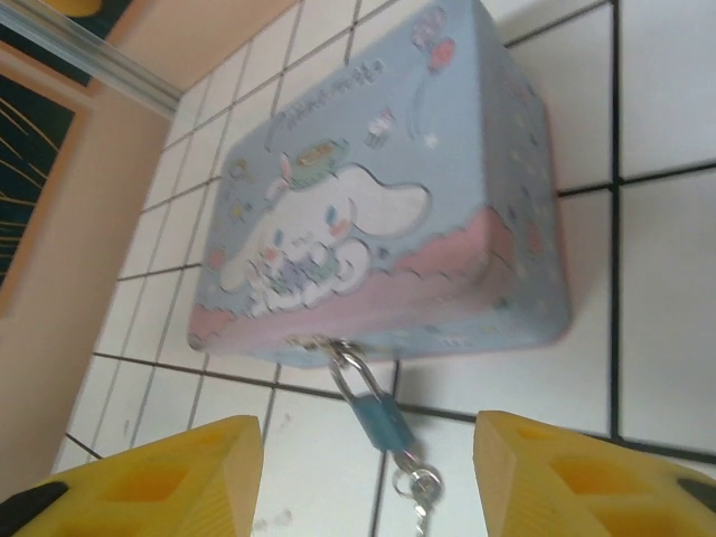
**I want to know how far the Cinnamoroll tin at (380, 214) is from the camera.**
About 15.7 cm.

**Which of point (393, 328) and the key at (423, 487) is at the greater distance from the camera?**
The key at (423, 487).

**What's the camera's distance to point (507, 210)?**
About 14.0 cm.

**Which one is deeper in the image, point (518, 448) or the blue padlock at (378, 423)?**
The blue padlock at (378, 423).

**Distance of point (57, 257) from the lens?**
About 61.4 cm.

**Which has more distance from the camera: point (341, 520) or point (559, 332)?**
Point (341, 520).

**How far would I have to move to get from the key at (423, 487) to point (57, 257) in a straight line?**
About 62.7 cm.

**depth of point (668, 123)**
About 17.2 cm.

